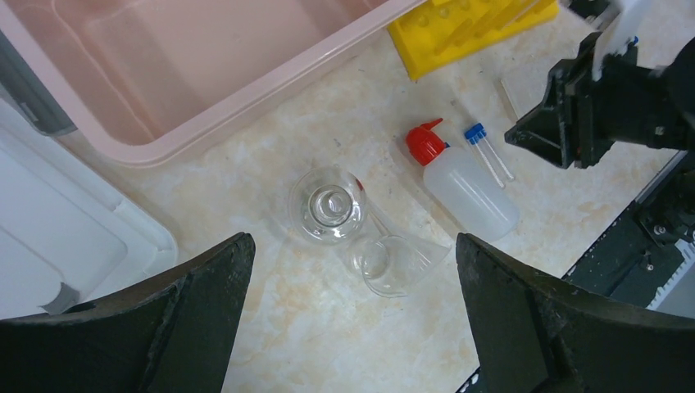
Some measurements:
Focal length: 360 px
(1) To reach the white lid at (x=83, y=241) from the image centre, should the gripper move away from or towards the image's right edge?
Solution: Away from.
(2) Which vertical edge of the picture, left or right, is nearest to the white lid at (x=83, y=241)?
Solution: Left.
